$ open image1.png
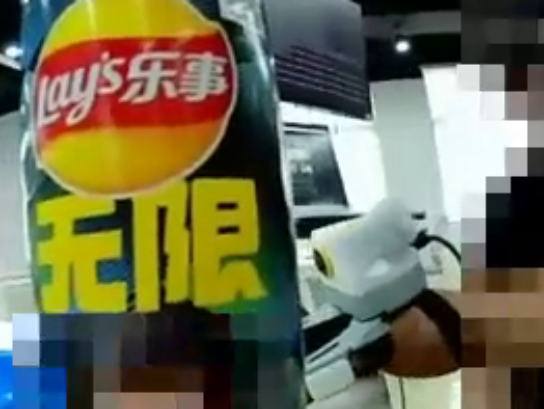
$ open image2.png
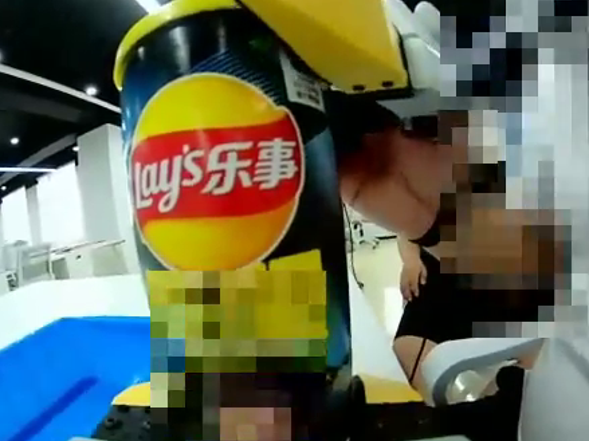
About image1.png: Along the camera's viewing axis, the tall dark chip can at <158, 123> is 8 cm out.
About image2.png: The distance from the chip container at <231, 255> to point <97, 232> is 436 cm.
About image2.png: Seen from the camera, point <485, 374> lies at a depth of 29 cm.
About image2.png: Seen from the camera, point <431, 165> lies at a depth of 15 cm.
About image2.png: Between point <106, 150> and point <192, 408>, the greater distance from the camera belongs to point <106, 150>.
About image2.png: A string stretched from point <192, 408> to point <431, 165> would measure 16 cm.
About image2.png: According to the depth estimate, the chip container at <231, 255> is 6 cm from the camera.
